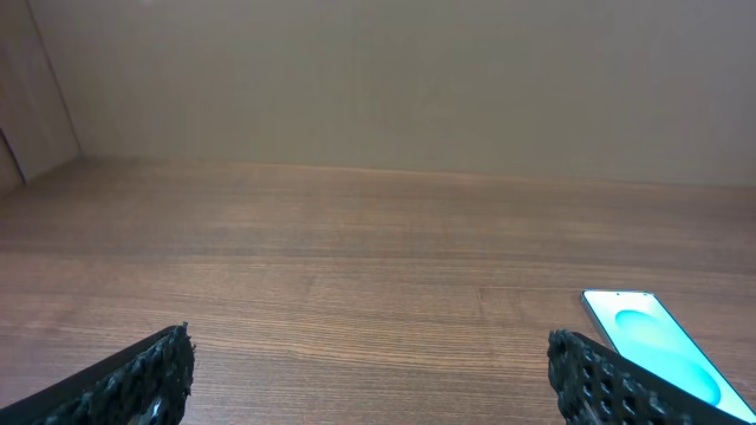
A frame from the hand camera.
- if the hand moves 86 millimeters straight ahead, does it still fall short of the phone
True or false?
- true
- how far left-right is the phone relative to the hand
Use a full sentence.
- Lining my fingers up with the phone takes a sideways move of 228 millimeters to the right.
